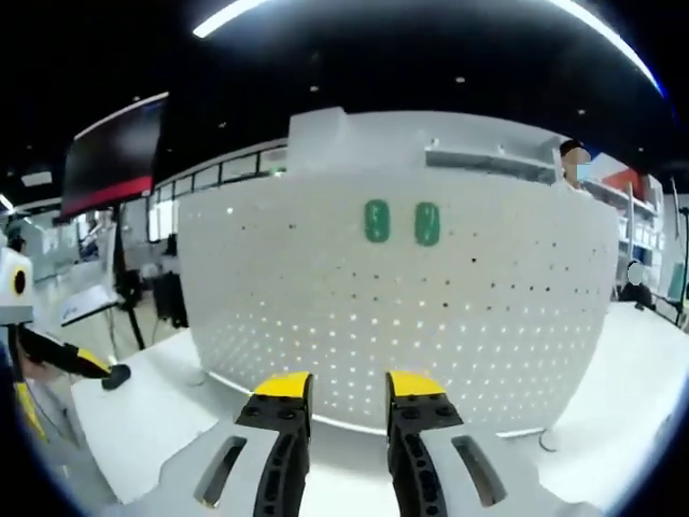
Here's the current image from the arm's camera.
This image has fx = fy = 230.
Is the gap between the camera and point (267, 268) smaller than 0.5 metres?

yes

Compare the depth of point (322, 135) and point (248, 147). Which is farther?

point (248, 147)

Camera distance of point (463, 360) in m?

around 0.23 metres

